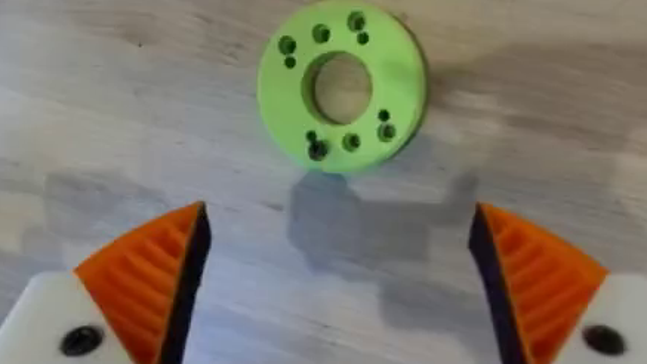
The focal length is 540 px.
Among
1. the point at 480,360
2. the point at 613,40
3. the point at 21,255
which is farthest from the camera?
the point at 21,255

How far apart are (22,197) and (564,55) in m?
0.342

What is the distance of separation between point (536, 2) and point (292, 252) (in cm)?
18.8

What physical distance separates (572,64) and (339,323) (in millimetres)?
190

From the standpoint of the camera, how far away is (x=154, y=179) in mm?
337

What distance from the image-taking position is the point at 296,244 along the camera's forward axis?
1.048 feet

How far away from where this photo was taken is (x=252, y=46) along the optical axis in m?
0.309

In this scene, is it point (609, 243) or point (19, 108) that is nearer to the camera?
point (609, 243)

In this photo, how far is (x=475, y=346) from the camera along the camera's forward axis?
301 millimetres

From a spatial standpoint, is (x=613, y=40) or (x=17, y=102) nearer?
(x=613, y=40)

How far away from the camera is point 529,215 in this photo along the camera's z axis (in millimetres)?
283

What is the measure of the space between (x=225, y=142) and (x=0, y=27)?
0.551 ft

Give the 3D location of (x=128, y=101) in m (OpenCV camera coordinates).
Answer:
(-0.119, -0.049, 0.334)

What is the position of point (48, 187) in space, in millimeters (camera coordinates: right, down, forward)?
(-180, 3, 358)

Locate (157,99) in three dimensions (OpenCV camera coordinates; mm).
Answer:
(-100, -49, 328)

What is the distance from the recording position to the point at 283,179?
12.42 inches

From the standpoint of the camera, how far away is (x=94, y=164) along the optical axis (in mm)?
346

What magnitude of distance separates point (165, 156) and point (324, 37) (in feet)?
0.404

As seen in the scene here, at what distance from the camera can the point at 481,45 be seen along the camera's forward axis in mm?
277

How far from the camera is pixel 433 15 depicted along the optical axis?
281mm

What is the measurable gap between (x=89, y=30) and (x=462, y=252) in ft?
0.845

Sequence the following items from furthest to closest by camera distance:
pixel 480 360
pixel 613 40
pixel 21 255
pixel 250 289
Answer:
pixel 21 255
pixel 250 289
pixel 480 360
pixel 613 40

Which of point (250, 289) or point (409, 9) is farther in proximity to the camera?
point (250, 289)
